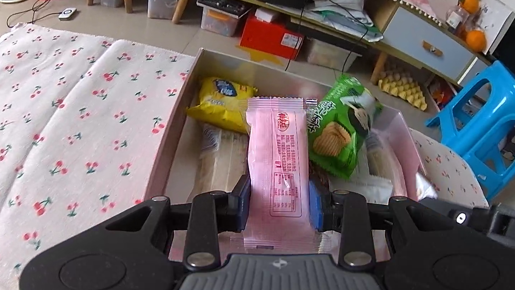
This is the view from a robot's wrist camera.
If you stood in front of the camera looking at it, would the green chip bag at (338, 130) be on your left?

yes

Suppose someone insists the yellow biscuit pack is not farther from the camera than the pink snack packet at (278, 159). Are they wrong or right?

wrong

